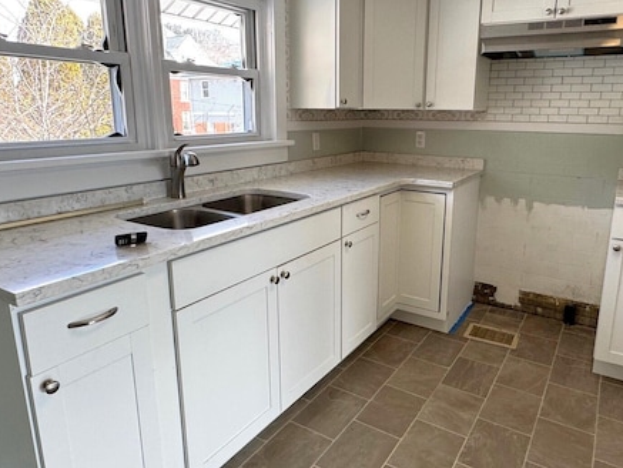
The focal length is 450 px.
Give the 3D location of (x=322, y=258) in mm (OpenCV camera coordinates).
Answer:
(60, 111, 2086)

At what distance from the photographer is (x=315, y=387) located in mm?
2331

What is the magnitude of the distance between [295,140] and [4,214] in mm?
1628

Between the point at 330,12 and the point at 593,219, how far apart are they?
2.04 metres

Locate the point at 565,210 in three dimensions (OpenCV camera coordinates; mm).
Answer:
(1641, -153, 2783)

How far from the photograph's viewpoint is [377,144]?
11.3 feet

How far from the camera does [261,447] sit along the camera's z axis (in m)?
1.97

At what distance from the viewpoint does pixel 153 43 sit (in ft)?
6.52

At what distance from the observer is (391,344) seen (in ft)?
8.91

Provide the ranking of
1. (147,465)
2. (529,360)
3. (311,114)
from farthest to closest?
(311,114), (529,360), (147,465)

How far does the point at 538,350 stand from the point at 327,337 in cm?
132

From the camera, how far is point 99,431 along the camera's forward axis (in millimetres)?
1300

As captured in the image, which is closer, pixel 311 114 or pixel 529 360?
pixel 529 360

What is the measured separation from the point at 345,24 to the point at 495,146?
127 cm

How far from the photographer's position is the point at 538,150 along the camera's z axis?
9.17ft

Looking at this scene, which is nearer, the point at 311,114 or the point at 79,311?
the point at 79,311

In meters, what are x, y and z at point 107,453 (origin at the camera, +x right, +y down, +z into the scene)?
(-0.55, 0.60, 1.33)

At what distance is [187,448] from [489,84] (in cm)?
266

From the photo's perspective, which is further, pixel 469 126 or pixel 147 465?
pixel 469 126

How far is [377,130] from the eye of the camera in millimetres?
3411

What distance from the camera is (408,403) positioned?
2184 mm

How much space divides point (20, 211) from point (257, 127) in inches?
51.8

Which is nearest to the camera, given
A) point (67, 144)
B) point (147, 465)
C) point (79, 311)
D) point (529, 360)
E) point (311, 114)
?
point (79, 311)
